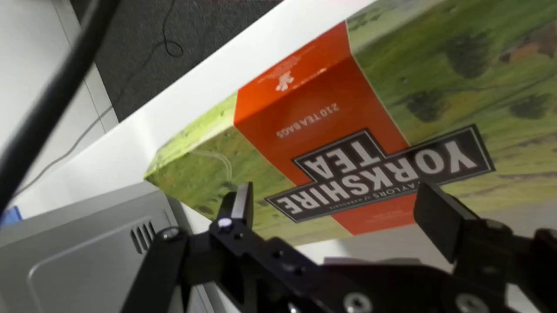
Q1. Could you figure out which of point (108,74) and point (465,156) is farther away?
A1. Out of point (108,74) and point (465,156), the one further from the camera is point (108,74).

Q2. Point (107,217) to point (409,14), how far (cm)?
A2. The distance from point (107,217) to point (409,14) is 37.7 centimeters.

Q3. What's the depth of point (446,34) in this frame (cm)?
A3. Point (446,34) sits 12.4 centimeters from the camera.

